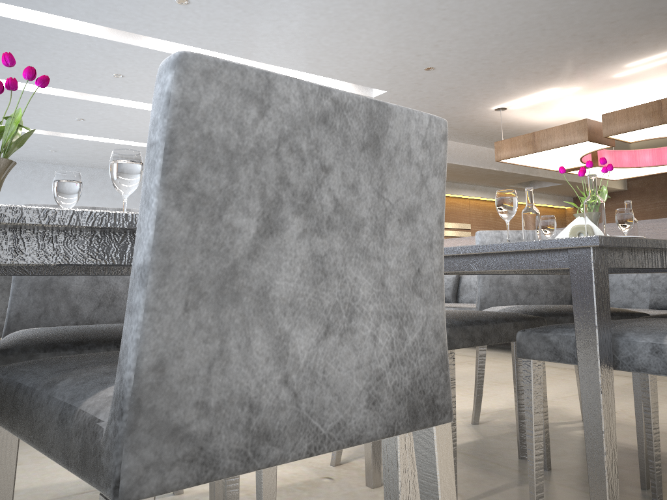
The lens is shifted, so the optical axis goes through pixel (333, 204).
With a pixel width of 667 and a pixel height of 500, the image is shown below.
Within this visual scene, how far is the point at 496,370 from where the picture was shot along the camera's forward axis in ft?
11.8

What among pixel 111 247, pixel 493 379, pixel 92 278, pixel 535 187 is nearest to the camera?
pixel 111 247

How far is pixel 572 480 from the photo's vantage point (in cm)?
160

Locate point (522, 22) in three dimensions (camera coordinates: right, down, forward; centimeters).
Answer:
(144, -139, 438)

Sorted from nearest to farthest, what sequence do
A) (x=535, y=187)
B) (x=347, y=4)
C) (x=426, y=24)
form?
1. (x=347, y=4)
2. (x=426, y=24)
3. (x=535, y=187)

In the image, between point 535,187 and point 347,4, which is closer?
point 347,4

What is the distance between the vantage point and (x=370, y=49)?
4856mm

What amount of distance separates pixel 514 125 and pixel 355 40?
3.37 metres

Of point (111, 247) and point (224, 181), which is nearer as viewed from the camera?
point (224, 181)

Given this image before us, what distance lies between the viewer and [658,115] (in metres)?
5.06

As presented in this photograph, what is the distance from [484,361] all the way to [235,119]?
77.6 inches

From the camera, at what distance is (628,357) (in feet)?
3.57

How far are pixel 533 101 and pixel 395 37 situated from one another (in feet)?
7.91

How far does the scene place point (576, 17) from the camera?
14.1 ft

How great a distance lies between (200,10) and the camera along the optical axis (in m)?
4.13

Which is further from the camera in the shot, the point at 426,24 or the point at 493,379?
the point at 426,24

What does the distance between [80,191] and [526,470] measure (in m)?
1.45

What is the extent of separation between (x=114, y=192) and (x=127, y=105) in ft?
12.6

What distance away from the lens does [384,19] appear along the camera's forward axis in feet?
14.1

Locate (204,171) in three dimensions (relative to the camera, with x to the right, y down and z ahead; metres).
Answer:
(-0.12, -0.03, 0.52)

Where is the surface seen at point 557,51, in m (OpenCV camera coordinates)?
(1.92, -1.32, 4.93)

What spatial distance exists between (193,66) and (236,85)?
44mm

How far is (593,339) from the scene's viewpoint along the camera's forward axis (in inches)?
41.7
